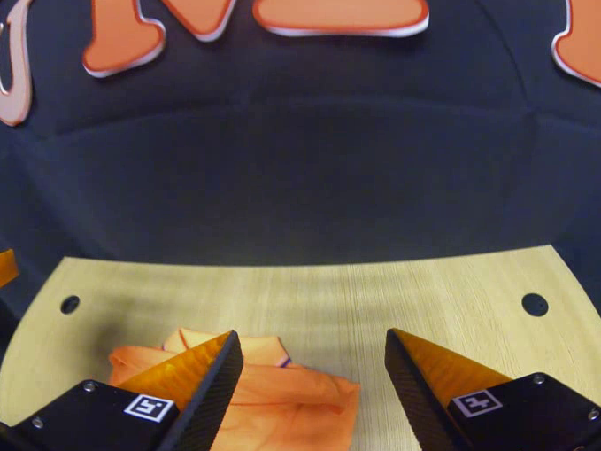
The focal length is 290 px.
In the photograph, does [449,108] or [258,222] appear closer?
[449,108]

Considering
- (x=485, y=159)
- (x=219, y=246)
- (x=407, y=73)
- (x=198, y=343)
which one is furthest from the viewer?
(x=219, y=246)

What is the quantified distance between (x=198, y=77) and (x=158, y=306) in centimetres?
38.3

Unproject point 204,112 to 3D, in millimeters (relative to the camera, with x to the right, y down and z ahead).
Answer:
(-100, -131, 261)

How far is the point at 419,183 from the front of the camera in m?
0.314

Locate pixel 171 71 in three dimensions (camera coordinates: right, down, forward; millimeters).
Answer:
(-131, -173, 223)

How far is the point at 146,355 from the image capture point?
32.0 cm

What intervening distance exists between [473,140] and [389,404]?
0.354m

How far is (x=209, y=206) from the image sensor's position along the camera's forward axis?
1.197 ft

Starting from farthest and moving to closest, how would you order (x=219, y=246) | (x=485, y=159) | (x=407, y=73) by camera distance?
1. (x=219, y=246)
2. (x=485, y=159)
3. (x=407, y=73)

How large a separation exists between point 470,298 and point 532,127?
291 mm

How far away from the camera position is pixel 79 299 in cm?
41.2

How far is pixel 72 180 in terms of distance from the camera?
13.57 inches

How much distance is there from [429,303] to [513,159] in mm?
257

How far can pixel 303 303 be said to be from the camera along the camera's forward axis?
40.6 cm

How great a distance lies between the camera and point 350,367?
12.23 inches

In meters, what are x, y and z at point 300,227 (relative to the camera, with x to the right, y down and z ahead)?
(0.000, 0.003, 0.387)

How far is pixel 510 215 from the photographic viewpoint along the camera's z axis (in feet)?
1.118

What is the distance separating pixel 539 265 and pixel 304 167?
18.50 inches

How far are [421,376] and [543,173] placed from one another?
0.363m

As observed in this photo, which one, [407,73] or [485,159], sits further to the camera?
[485,159]

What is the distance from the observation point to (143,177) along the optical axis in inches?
13.12
